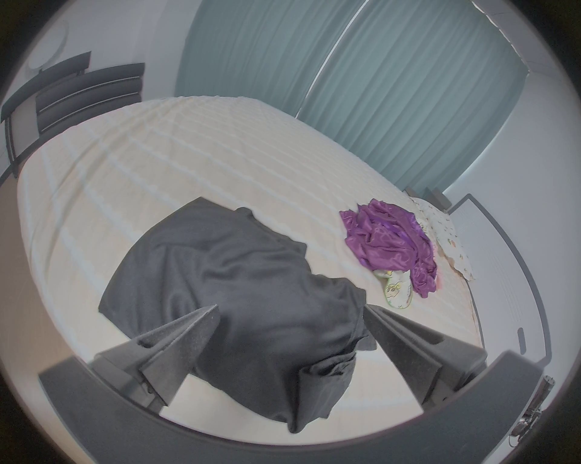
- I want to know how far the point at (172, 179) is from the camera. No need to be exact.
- about 23 cm
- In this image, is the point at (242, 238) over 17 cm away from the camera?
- yes
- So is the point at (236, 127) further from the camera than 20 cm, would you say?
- yes
